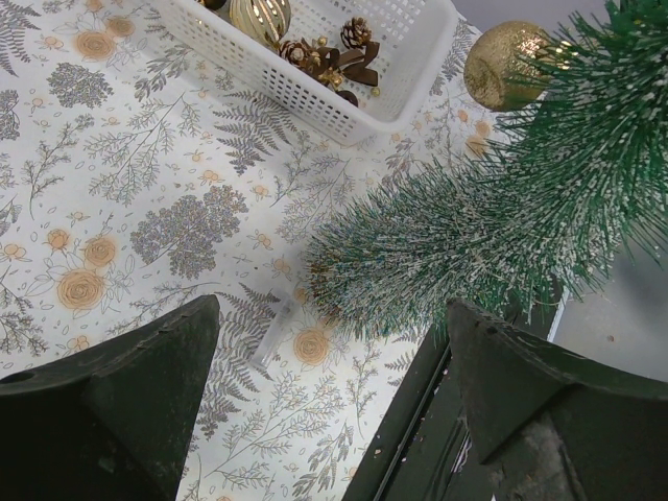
> Should a rope on the tree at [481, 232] be pulled leftwards to centre it in the frame?
yes
> Stitching this image onto the left end of a panorama, would the gold glitter bauble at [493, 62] sit nearer the stitch line than the far edge?
yes
> Would a sideways shift to the camera's left take the gripper toward or away from the tree?
away from
> Turning the photo upside down by flipping it top to bottom, on which side would the gold glitter bauble appear, right or left?
right
